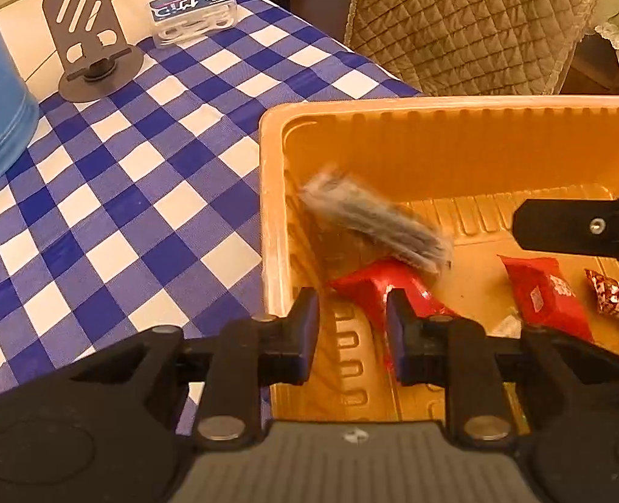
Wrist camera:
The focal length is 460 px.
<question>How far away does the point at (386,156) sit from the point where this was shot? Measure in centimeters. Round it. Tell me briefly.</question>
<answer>The point at (386,156) is at a depth of 26 cm.</answer>
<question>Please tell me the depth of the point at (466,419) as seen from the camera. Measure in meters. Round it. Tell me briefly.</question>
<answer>The point at (466,419) is at a depth of 0.06 m.</answer>
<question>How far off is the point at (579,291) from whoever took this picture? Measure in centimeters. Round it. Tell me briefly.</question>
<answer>The point at (579,291) appears at a camera distance of 25 cm.</answer>
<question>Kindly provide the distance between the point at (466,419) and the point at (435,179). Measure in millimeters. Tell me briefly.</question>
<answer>distance from the point at (466,419) to the point at (435,179) is roughly 228 mm</answer>
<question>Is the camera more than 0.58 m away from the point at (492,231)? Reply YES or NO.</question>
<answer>NO</answer>
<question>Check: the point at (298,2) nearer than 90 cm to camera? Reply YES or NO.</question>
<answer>NO</answer>
